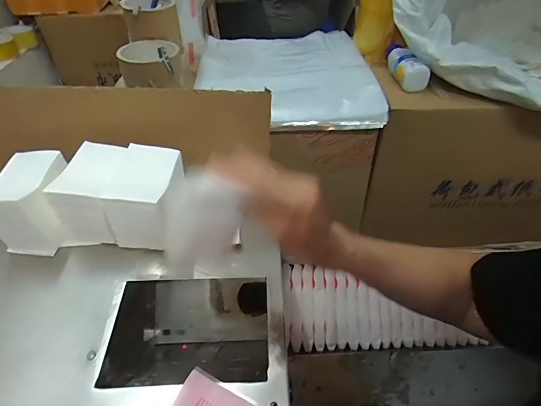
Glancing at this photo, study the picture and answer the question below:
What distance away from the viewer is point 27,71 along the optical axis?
1047 mm

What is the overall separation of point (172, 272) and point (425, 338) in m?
0.350

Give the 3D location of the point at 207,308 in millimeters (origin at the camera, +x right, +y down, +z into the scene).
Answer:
(-98, 165, 550)

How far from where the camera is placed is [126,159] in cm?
45.5

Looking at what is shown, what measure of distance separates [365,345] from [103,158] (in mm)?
429

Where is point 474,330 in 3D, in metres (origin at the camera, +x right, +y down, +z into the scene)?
(0.236, 0.147, 0.408)

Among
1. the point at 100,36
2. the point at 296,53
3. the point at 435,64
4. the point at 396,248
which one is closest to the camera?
the point at 396,248

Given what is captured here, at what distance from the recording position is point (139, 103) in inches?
18.55

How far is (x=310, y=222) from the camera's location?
322mm

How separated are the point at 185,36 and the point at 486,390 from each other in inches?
45.33

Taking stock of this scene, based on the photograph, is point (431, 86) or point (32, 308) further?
point (431, 86)

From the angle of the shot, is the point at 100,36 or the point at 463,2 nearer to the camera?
the point at 463,2

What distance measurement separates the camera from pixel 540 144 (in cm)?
65.9

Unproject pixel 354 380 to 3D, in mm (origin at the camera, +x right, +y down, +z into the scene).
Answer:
(242, 510, 1015)

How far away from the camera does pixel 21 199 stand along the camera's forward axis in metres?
0.411

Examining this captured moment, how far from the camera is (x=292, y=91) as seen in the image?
0.652 m

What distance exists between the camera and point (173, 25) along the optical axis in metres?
0.625

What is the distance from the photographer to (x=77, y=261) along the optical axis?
1.535 feet

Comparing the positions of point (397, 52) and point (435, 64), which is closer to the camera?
point (435, 64)

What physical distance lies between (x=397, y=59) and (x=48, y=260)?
0.657 meters

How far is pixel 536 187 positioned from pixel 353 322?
1.706 ft

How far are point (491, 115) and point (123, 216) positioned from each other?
609 mm

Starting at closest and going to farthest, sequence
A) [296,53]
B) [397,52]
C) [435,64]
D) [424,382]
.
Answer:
[435,64]
[397,52]
[296,53]
[424,382]
